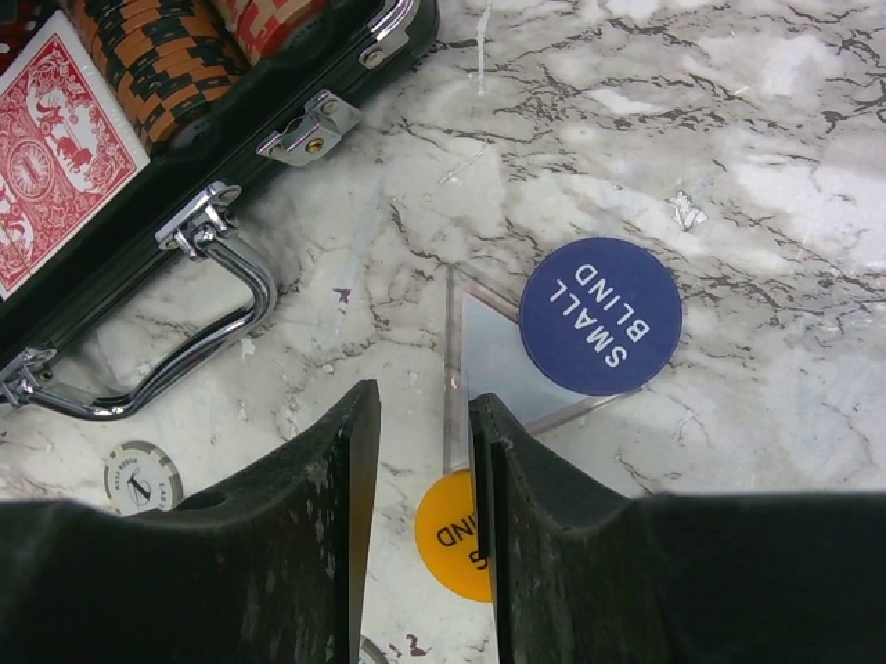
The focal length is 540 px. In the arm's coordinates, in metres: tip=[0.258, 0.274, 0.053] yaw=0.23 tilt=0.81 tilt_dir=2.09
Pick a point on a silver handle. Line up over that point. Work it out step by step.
Silver handle: at (201, 228)
Where the gripper would land: (462, 382)
Offset right in the picture ≈ -0.075 m
Offset up in the picture ≈ 0.052 m
Picture right, in the arm's axes = (cos(yaw), sin(yaw)) = (cos(0.23), sin(0.23)) = (0.974, 0.228)
Picture up, in the arm's axes = (-sin(yaw), cos(yaw)) = (-0.228, 0.974)
Move = offset right * picture right + offset up * picture up = -0.075 * (0.974, 0.228) + 0.052 * (-0.228, 0.974) = (-0.085, 0.034) m
Goal = tip + move = (0.258, 0.274) + (-0.085, 0.034) = (0.173, 0.308) m
Distance to move = sqrt((-0.085)^2 + 0.034^2) = 0.092 m
Lined up before moving (within 0.02 m)? 0.092 >= 0.02, so no
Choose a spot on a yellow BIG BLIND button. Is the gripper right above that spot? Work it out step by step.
Yellow BIG BLIND button: at (445, 518)
Where the gripper would land: (462, 382)
Offset right in the picture ≈ -0.007 m
Offset up in the picture ≈ -0.050 m
Picture right, in the arm's axes = (cos(yaw), sin(yaw)) = (cos(0.23), sin(0.23)) = (0.974, 0.228)
Picture up, in the arm's axes = (-sin(yaw), cos(yaw)) = (-0.228, 0.974)
Move = offset right * picture right + offset up * picture up = -0.007 * (0.974, 0.228) + (-0.050) * (-0.228, 0.974) = (0.005, -0.050) m
Goal = tip + move = (0.258, 0.274) + (0.005, -0.050) = (0.263, 0.224) m
Distance to move = sqrt(0.005^2 + (-0.050)^2) = 0.050 m
Lined up (within 0.02 m)? 0.050 >= 0.02, so no
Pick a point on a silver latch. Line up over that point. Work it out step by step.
Silver latch: at (314, 132)
Where the gripper would land: (462, 382)
Offset right in the picture ≈ -0.033 m
Offset up in the picture ≈ 0.077 m
Picture right, in the arm's axes = (cos(yaw), sin(yaw)) = (cos(0.23), sin(0.23)) = (0.974, 0.228)
Picture up, in the arm's axes = (-sin(yaw), cos(yaw)) = (-0.228, 0.974)
Move = offset right * picture right + offset up * picture up = -0.033 * (0.974, 0.228) + 0.077 * (-0.228, 0.974) = (-0.050, 0.067) m
Goal = tip + move = (0.258, 0.274) + (-0.050, 0.067) = (0.208, 0.341) m
Distance to move = sqrt((-0.050)^2 + 0.067^2) = 0.084 m
Lined up before moving (within 0.02 m)? 0.084 >= 0.02, so no
